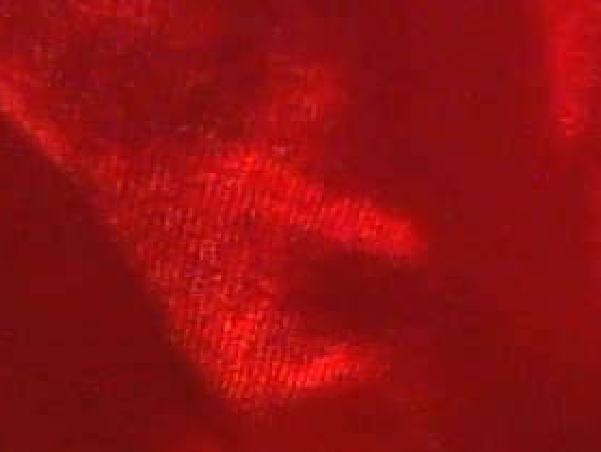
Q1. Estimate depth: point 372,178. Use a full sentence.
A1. Point 372,178 sits 74 millimeters from the camera.

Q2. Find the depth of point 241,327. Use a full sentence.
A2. From where the picture was taken, point 241,327 is about 76 millimeters away.

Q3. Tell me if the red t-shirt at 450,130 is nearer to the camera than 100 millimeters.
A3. Yes.

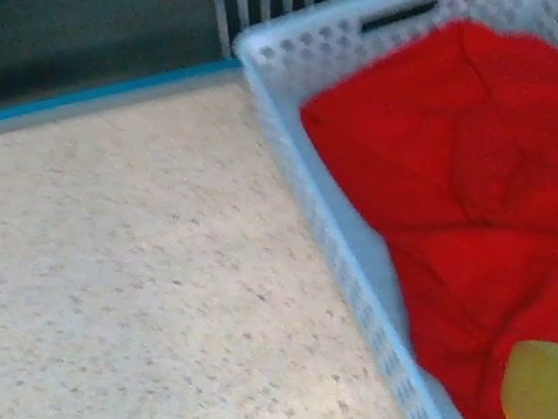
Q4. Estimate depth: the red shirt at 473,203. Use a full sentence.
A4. The red shirt at 473,203 sits 364 millimeters from the camera.

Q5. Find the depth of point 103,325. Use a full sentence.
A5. From where the picture was taken, point 103,325 is about 361 millimeters away.

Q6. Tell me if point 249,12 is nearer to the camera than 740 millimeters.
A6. Yes.

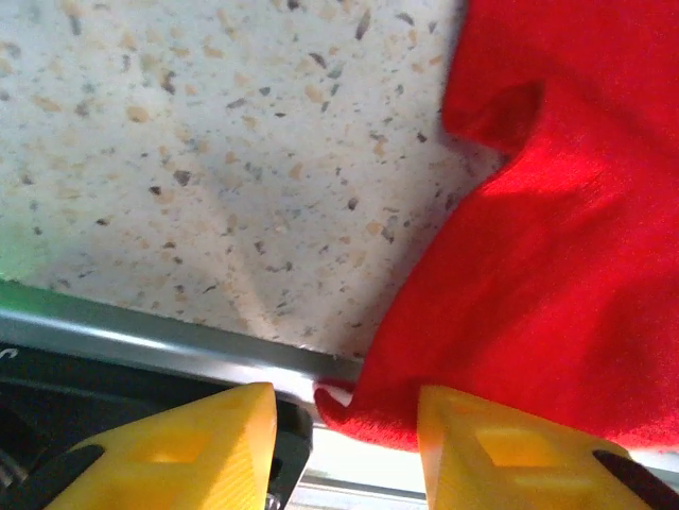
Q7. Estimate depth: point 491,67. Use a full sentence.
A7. Point 491,67 sits 75 millimeters from the camera.

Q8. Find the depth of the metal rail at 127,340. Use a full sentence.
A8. From where the picture was taken, the metal rail at 127,340 is about 101 millimeters away.

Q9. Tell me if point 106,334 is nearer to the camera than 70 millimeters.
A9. No.

